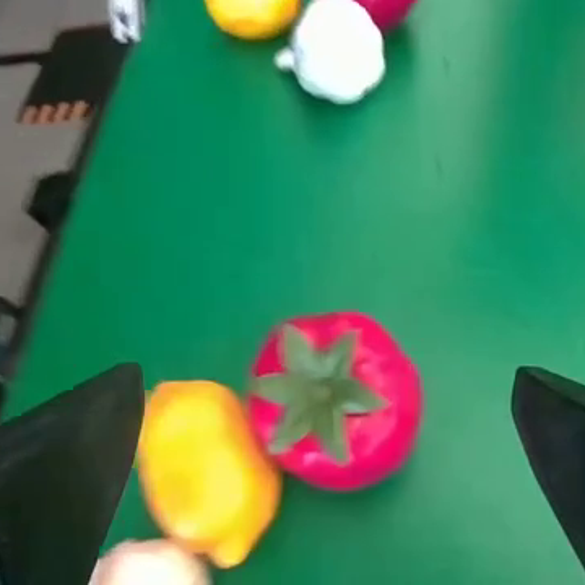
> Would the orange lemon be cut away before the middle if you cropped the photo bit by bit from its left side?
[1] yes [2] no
1
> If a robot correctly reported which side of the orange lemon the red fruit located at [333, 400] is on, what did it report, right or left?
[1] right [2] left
1
